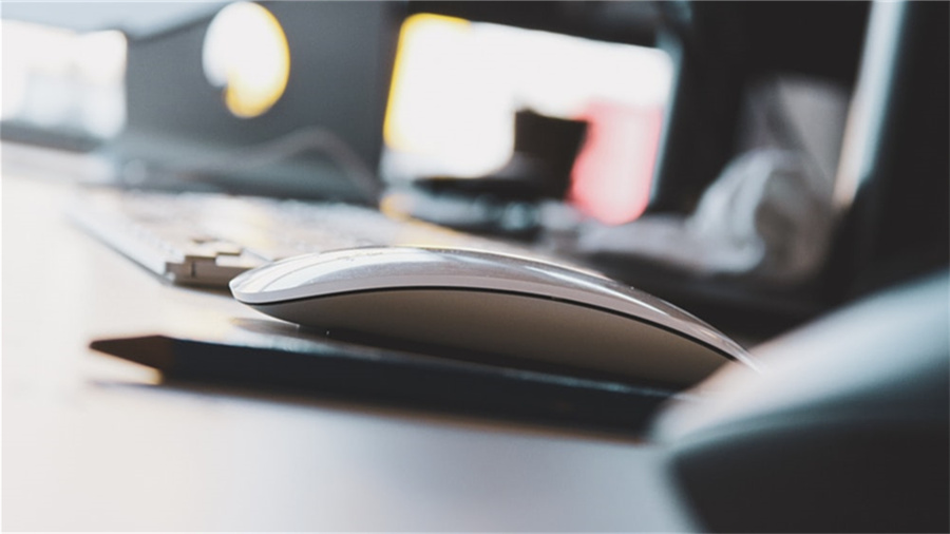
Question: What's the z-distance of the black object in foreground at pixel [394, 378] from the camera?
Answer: Approximately 27.0 cm.

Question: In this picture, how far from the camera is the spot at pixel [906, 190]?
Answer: It's 47.9 cm away.

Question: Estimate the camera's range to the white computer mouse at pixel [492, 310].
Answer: Roughly 28.5 cm from the viewpoint.

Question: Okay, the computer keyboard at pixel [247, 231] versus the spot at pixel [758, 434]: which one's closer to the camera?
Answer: The spot at pixel [758, 434], by the look of it.

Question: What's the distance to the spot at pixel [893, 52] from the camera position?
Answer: I'd say 48.3 cm.

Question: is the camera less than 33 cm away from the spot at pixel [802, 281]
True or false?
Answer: False

